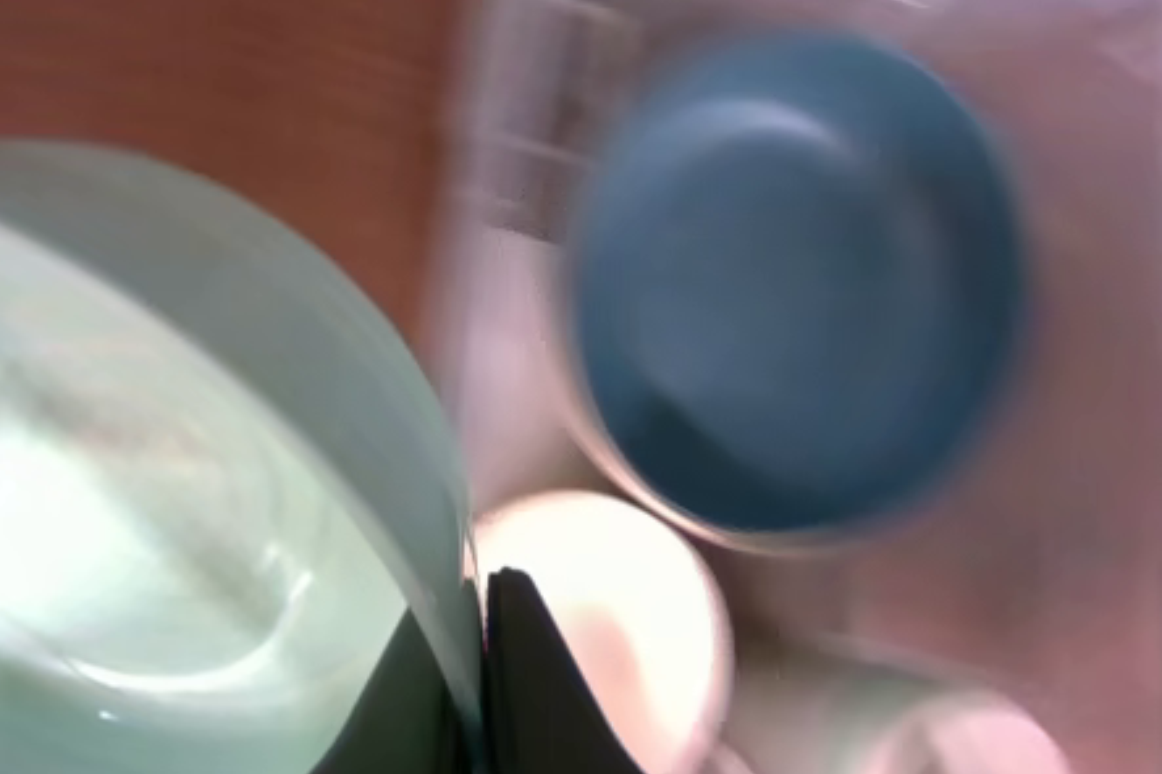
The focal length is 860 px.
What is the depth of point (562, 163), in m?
0.40
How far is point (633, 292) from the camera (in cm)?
37.5
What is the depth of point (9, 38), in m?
0.34
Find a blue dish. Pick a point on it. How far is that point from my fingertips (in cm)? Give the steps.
Where the fingertips would meet: pixel (477, 616), depth ≈ 9.5 cm
Blue dish: pixel (801, 250), depth ≈ 38.7 cm
Ahead = object depth - fingertip depth = 38.7 - 9.5 = 29.2 cm
Right of the fingertips ≈ 14.4 cm
Down from the fingertips ≈ -6.3 cm
Straight-line distance = √(ahead² + right² + down²) = √(29.2² + 14.4² + (-6.3)²) = 33.2 cm
